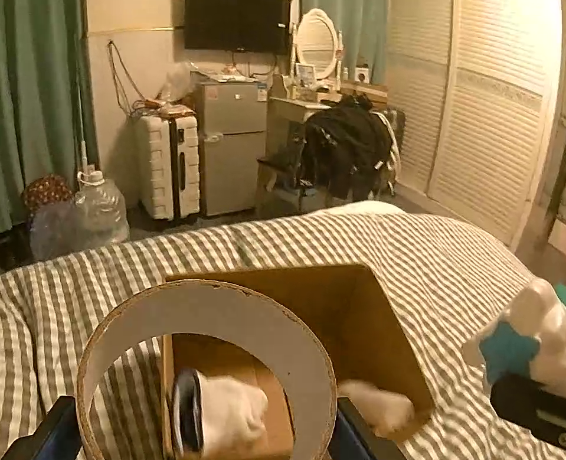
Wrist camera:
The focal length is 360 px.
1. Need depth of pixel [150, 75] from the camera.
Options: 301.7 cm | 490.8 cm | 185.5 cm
185.5 cm
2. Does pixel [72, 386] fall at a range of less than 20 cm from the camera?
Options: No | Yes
No
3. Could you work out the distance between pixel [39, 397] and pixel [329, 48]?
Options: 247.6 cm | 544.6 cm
247.6 cm
